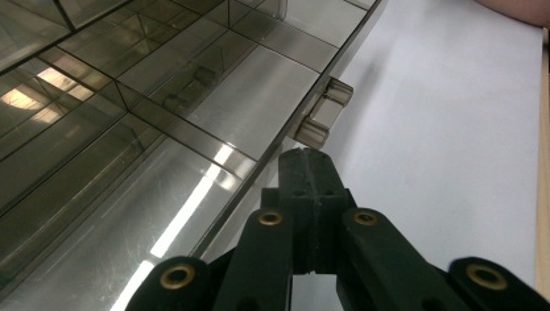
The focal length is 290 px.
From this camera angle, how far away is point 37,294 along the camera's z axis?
0.371 ft

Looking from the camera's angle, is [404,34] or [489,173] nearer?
[489,173]

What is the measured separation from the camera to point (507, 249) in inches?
5.55

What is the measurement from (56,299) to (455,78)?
0.262 meters

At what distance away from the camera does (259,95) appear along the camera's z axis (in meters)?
0.179

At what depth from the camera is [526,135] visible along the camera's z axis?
0.599 ft

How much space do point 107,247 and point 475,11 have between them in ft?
1.105

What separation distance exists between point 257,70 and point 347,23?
9.5 centimetres

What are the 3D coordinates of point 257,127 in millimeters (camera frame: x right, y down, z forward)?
(-10, -16, 166)

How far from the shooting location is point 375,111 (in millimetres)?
181

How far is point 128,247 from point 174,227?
0.021 m

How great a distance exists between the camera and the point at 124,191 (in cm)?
13.8

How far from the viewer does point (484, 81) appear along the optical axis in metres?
0.207

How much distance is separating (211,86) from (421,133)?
133mm

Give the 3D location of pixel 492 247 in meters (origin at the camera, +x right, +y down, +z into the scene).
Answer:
(0.108, 0.045, 0.141)

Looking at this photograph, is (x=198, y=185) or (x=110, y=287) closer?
(x=110, y=287)

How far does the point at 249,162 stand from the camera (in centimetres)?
15.3

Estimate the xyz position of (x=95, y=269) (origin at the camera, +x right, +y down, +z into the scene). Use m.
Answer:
(-0.075, 0.048, 0.119)

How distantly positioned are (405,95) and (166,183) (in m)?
0.159

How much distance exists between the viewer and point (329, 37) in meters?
0.217

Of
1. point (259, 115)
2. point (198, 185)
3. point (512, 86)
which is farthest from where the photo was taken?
point (512, 86)

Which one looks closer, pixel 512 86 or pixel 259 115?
pixel 259 115

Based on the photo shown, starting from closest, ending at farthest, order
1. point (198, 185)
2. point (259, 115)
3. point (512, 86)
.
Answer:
1. point (198, 185)
2. point (259, 115)
3. point (512, 86)
